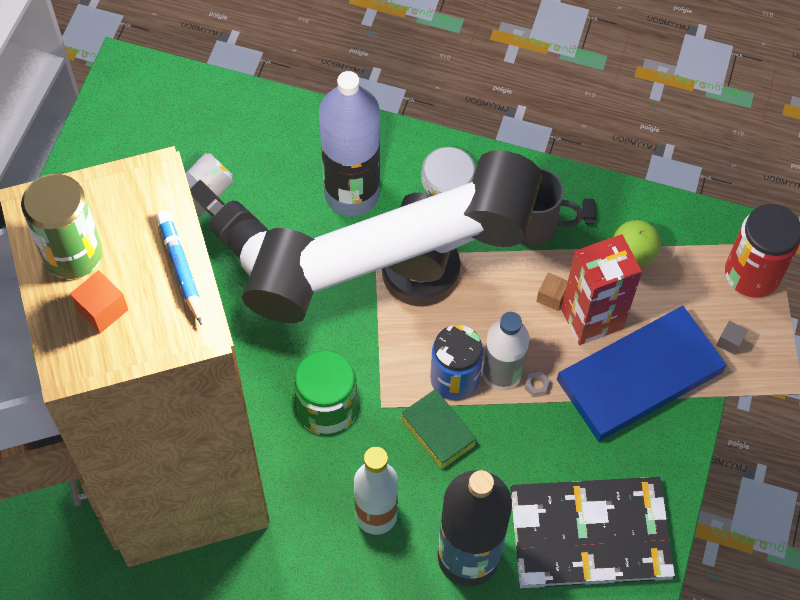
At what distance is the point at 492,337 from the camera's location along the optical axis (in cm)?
218.6

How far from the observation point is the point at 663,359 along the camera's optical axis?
90.15 inches

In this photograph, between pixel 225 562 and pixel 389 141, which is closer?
pixel 225 562

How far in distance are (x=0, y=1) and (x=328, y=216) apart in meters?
0.718

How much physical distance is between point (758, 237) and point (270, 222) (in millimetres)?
744

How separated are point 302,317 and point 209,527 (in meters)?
0.317

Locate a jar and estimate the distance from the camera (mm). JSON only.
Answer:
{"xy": [456, 362], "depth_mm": 2186}

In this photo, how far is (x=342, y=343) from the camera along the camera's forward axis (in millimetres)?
2331

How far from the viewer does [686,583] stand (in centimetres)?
293.1

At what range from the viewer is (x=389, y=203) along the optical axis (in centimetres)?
243.9

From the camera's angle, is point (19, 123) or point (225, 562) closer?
point (225, 562)

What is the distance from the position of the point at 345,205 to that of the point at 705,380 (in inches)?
23.94

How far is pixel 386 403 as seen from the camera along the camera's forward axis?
7.499 feet

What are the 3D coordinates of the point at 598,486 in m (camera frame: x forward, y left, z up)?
(2.217, -0.284, -0.267)

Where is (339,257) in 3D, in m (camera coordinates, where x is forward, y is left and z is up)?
(2.092, 0.082, 0.057)

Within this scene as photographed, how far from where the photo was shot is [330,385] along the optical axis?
2171mm

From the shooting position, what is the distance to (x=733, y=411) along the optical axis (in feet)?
10.131

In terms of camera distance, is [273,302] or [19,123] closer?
[273,302]
